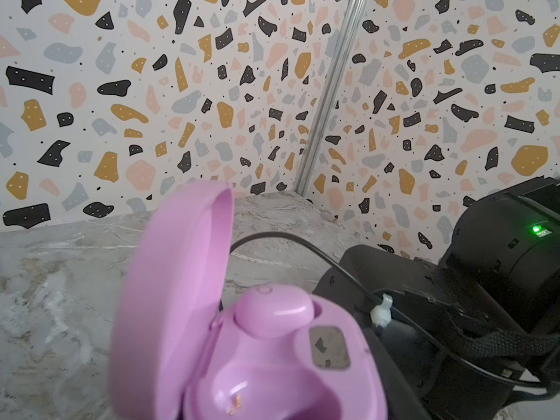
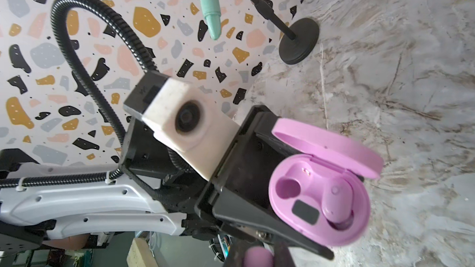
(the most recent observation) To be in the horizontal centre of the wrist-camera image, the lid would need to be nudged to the left.
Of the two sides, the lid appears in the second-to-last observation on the left.
